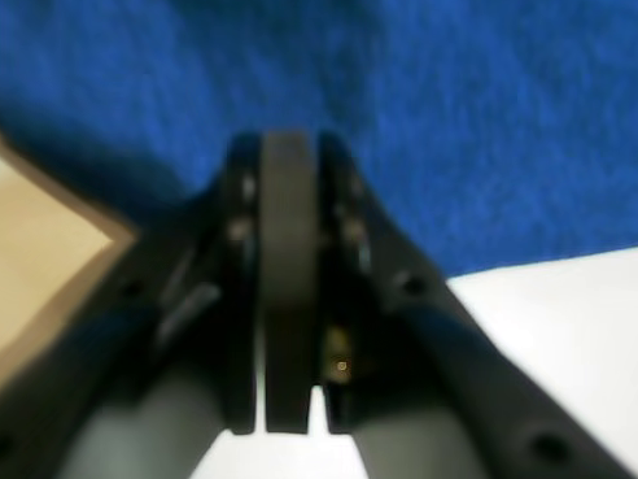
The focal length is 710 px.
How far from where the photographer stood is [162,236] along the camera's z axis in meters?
0.095

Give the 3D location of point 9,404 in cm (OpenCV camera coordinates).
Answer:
(-2.9, 1.6, 6.6)

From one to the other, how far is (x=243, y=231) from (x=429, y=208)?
0.236ft

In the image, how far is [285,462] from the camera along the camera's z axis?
0.445 feet

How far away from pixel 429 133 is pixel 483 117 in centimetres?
1.6

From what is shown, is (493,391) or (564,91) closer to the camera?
(493,391)

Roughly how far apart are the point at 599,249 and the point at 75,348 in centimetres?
14.1

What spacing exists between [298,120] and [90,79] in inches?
1.69

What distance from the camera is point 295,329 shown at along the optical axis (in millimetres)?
98

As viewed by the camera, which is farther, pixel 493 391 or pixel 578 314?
pixel 578 314

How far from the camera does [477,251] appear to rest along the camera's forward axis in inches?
6.42

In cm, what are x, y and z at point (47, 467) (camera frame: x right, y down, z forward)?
(-2.3, 1.9, 5.9)

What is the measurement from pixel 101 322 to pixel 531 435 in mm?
46

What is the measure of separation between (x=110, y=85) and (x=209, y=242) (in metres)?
0.058

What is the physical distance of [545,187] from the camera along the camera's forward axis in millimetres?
172

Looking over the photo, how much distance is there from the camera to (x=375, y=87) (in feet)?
0.501

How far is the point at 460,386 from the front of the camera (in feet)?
0.230

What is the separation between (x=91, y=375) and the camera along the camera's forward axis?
2.71 inches

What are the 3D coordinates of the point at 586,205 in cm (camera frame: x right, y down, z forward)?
(6.6, -0.8, 17.7)

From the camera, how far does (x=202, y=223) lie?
9.6 centimetres
